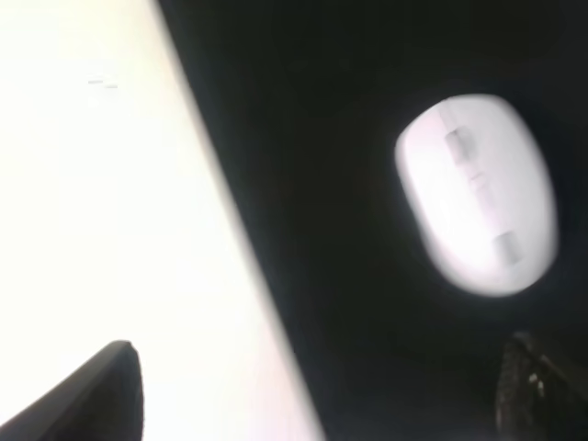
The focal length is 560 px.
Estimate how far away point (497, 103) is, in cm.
26.6
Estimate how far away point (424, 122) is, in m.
0.270
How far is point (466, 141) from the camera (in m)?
0.261
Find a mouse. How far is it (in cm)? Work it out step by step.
Position in the image: (472, 170)
Edges: (445, 99), (518, 292)
Apparent size = √((518 - 445)² + (292 - 99)²) = 206 px
Actual size ≈ 10.2 cm
Depth = focal length · actual size / apparent size = 560 · 10.2 / 206 = 27.7 cm
